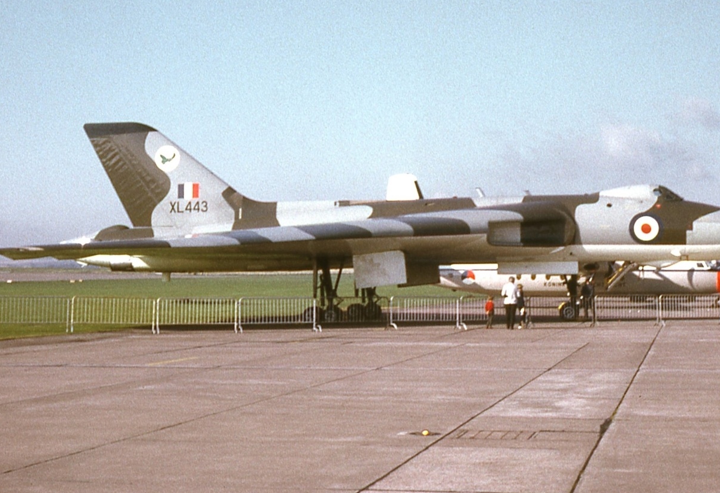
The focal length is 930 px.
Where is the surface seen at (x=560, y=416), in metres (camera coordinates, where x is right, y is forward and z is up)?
(1.85, 8.55, -1.57)

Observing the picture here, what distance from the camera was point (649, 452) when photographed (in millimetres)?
6730

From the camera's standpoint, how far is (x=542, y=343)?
1756 cm

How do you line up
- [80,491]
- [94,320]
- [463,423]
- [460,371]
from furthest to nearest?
[94,320]
[460,371]
[463,423]
[80,491]

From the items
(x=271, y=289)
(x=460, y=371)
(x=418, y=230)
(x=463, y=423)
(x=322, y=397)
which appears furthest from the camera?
(x=271, y=289)

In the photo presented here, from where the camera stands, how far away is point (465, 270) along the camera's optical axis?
36.0 meters

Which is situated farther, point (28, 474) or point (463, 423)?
point (463, 423)

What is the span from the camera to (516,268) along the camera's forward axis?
24.1m

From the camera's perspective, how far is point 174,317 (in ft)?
101

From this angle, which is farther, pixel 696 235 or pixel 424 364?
pixel 696 235

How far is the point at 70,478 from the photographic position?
6142 millimetres

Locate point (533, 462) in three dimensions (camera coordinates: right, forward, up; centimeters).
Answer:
(120, 645, -150)

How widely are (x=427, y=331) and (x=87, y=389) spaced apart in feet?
38.7

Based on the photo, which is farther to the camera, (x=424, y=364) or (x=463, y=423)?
(x=424, y=364)

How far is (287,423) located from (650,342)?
10.9 m

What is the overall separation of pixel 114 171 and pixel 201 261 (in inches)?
153

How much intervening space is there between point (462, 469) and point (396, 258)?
17.8 metres

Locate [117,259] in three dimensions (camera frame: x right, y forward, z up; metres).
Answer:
(-6.77, 26.20, -0.35)

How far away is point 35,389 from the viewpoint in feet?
36.5

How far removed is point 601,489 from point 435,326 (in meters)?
18.7

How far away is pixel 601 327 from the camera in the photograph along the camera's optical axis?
22610 millimetres

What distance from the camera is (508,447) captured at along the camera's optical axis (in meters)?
7.04

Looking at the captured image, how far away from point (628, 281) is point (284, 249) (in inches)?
605
